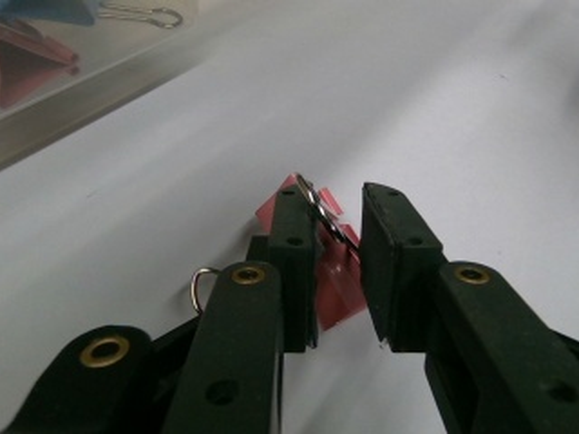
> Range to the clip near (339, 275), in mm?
The clip near (339, 275) sits about 101 millimetres away.
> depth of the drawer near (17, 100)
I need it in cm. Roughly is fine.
It's roughly 12 centimetres from the lens.
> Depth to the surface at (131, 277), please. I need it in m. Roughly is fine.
Approximately 0.12 metres.
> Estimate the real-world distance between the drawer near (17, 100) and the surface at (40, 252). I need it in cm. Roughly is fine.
My estimate is 4 centimetres.
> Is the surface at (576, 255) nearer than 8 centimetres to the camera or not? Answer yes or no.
No
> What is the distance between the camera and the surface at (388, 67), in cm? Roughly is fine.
I'd estimate 19 centimetres.
